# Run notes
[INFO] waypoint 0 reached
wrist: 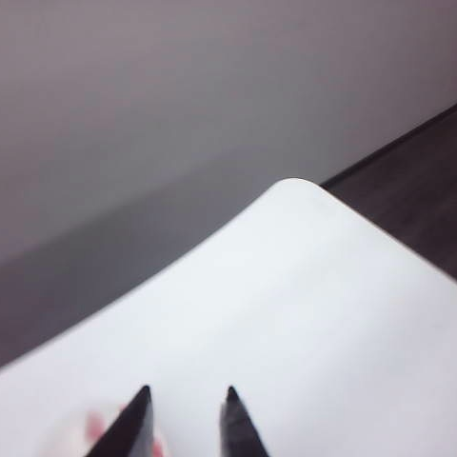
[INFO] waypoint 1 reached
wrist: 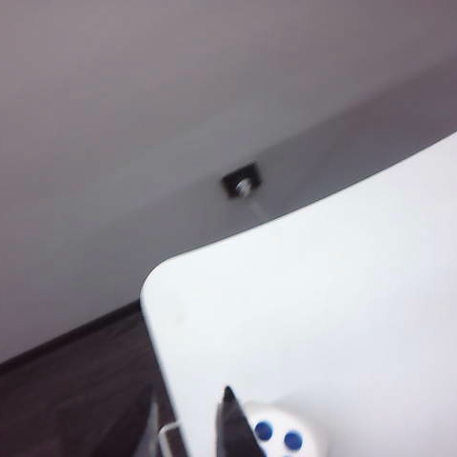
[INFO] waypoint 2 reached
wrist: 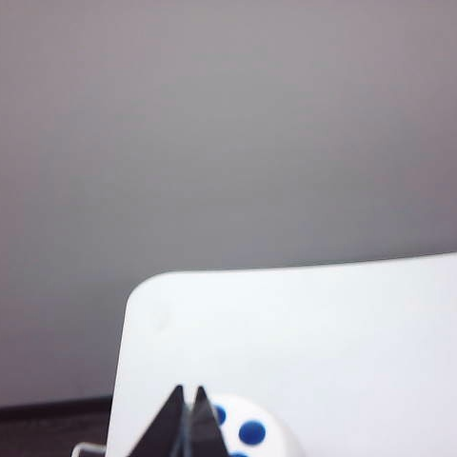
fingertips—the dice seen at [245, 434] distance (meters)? It's 0.164 metres.
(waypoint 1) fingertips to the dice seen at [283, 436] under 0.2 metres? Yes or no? no
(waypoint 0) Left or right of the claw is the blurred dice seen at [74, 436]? Pretty sure it's left.
